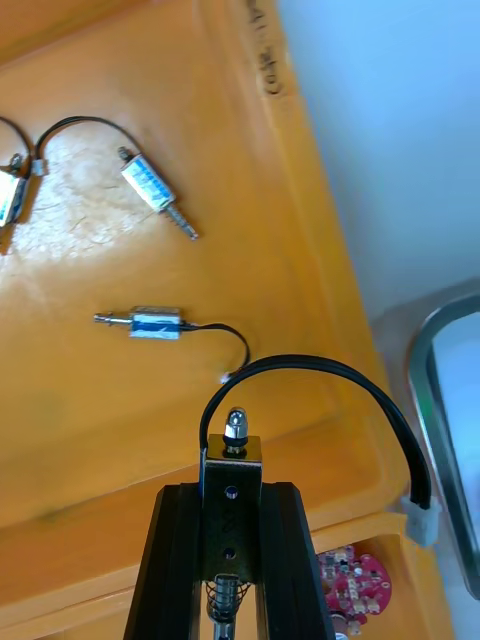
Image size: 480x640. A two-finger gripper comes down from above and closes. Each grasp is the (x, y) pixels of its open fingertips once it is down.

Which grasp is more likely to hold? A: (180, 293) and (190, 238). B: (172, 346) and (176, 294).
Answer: B

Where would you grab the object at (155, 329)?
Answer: [[171, 291], [172, 348]]

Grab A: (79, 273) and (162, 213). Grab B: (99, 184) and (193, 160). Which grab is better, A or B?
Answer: B

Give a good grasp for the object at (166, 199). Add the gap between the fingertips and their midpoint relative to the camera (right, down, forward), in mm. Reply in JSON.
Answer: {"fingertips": [[144, 221], [189, 178]], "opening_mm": 36, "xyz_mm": [-36, -63, 224]}

